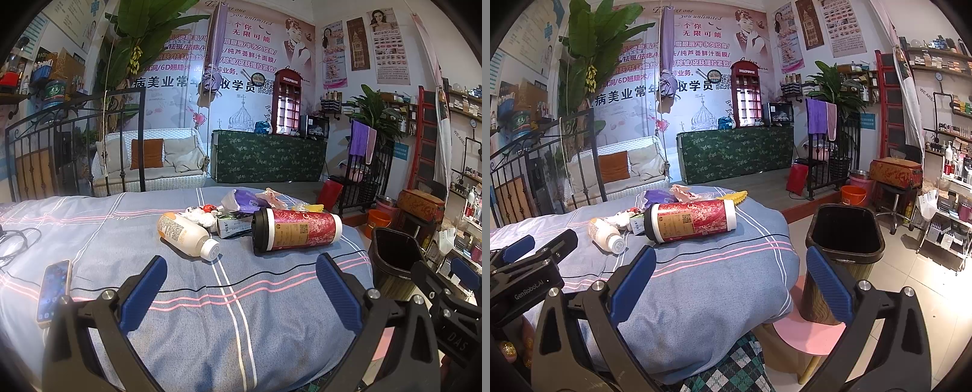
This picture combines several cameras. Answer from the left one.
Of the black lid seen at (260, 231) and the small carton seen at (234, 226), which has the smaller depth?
It's the black lid.

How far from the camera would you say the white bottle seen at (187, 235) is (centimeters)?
31.7 cm, roughly.

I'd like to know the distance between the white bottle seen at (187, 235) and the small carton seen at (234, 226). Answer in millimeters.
Straight line: 114 mm.

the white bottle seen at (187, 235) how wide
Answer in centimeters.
I'd estimate 5.9 cm.

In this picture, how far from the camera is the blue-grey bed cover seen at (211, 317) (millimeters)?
I'd say 196 mm.

